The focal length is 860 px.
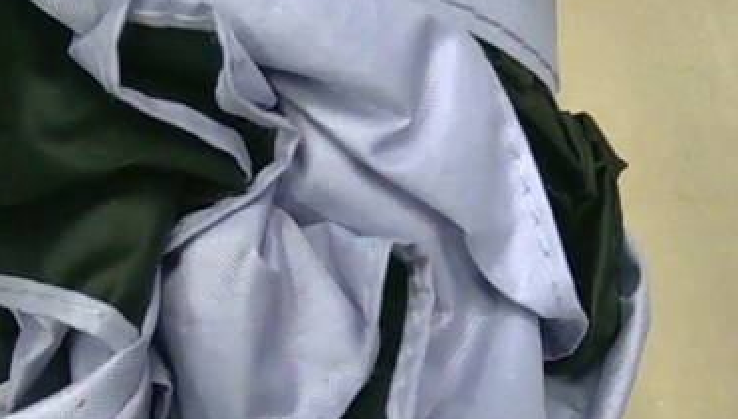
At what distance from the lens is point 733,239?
380 millimetres

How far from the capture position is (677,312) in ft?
1.235

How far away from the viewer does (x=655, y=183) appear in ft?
1.291

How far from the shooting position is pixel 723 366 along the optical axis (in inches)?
14.44

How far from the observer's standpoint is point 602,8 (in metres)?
0.421

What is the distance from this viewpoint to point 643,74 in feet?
1.338
